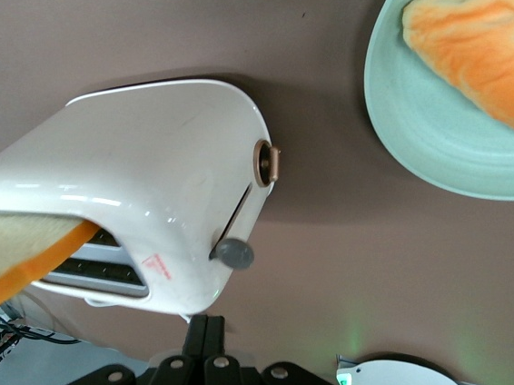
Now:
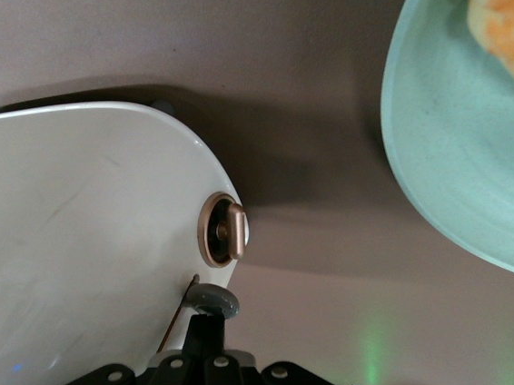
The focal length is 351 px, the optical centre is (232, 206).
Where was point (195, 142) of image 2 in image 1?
[252, 104]
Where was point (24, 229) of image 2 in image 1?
[167, 131]
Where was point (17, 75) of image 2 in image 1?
[127, 66]
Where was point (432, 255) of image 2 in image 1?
[396, 197]
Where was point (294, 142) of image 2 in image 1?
[311, 112]
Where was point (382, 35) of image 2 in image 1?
[364, 46]
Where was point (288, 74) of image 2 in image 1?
[312, 67]
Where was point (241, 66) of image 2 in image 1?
[284, 62]
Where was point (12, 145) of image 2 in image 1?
[134, 101]
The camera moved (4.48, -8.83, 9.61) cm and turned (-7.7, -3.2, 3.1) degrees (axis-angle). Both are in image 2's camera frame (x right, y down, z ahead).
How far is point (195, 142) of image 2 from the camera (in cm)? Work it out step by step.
Same point in image 1: (252, 104)
Lens distortion: small
With the camera's turn undone = (252, 104) rotated by (7.7, 3.2, -3.1) degrees = (266, 48)
Parallax in y = 48 − 142 = -94 px
Pixels from centre = 48 − 206 = -158 px
Depth = (focal length × move down − pixels from centre × move ahead) ÷ parallax = (351 × (-8.83) − (-158) × 9.61) ÷ (-94) = (-3099.33 − (-1518.38)) ÷ (-94) = -1580.95 ÷ (-94) = 16.8 cm
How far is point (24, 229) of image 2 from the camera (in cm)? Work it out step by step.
Same point in image 1: (167, 131)
Lens distortion: small
With the camera's turn undone = (167, 131) rotated by (7.7, 3.2, -3.1) degrees = (180, 84)
Parallax in x = 180 − 24 = 156 px
Pixels from centre = 180 − 232 = -52 px
Depth = (focal length × move right − pixels from centre × move ahead) ÷ parallax = (351 × 4.48 − (-52) × 9.61) ÷ 156 = (1572.48 − (-499.72)) ÷ 156 = 2072.2 ÷ 156 = 13.3 cm
